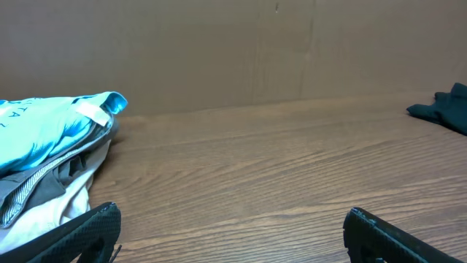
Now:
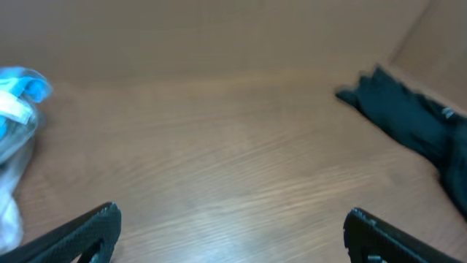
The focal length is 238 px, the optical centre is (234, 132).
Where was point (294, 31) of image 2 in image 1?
[347, 51]
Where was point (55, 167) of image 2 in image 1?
[122, 170]
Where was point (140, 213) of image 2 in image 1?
[196, 211]
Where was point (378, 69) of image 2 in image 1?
[457, 84]
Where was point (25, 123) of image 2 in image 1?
[103, 125]
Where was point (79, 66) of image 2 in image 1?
[150, 95]
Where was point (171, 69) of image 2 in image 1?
[228, 96]
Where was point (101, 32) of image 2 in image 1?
[169, 63]
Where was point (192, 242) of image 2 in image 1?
[252, 242]
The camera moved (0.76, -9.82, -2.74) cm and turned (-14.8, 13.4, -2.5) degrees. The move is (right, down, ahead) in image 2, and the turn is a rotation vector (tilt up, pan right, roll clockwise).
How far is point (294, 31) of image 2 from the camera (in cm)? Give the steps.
Match in image 1: (347, 51)
Lens distortion: small
Corrected for the turn = (347, 51) rotated by (14.8, -13.4, 2.5) degrees = (299, -11)
Disparity in y = -11 - 31 = -42 px
Pixels from centre = -11 - 132 = -143 px
Depth = (focal length * move down - pixels from centre * move ahead) / disparity = (238 * (-9.82) - (-143) * (-2.74)) / (-42) = (-2337.16 - 391.82) / (-42) = -2728.98 / (-42) = 65.0 cm
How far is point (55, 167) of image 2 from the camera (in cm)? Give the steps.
Match in image 1: (122, 170)
Lens distortion: small
Corrected for the turn = (122, 170) rotated by (14.8, -13.4, 2.5) degrees = (44, 102)
Disparity in y = 102 - 167 = -65 px
Pixels from centre = 102 - 132 = -30 px
Depth = (focal length * move down - pixels from centre * move ahead) / disparity = (238 * (-9.82) - (-30) * (-2.74)) / (-65) = (-2337.16 - 82.2) / (-65) = -2419.36 / (-65) = 37.2 cm
